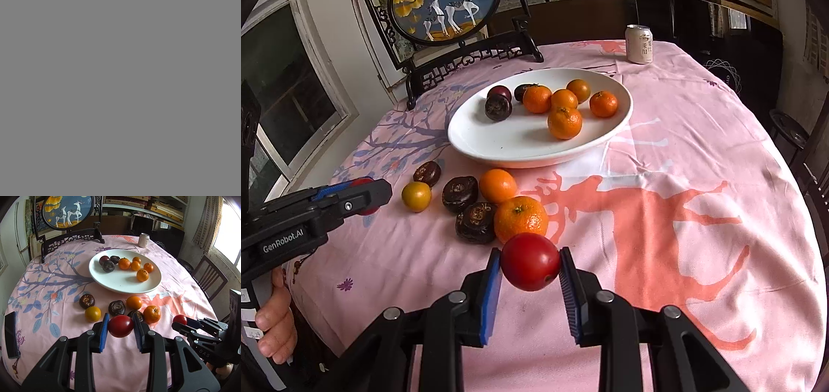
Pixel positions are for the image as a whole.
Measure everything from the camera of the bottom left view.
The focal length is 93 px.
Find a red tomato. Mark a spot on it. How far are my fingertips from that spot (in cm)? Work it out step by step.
Where the fingertips would meet: pixel (120, 315), depth: about 13.1 cm
Red tomato: pixel (120, 327), depth: about 10.2 cm
Forward = object depth - fingertip depth = 10.2 - 13.1 = -2.9 cm
Right of the fingertips: about 0.0 cm
Down from the fingertips: about 0.7 cm
Straight-line distance = sqrt(forward^2 + right^2 + down^2) = sqrt((-2.9)^2 + 0.0^2 + 0.7^2) = 3.0 cm
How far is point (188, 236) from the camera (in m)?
1.05
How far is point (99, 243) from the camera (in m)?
0.49
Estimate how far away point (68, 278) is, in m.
0.28
